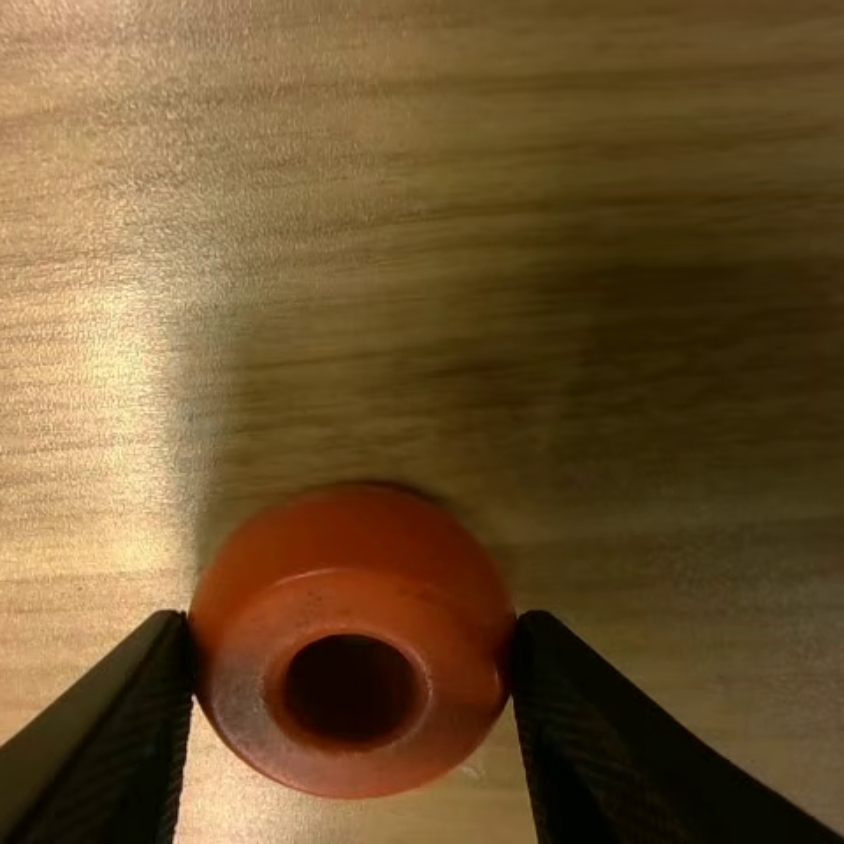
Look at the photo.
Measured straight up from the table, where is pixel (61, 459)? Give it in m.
0.000 m

